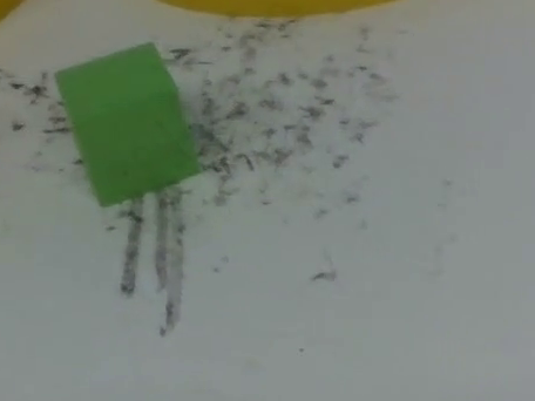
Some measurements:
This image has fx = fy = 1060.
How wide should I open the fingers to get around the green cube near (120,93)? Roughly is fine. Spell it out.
thirty-five millimetres
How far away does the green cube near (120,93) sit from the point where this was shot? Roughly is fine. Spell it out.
three hundred thirty-five millimetres
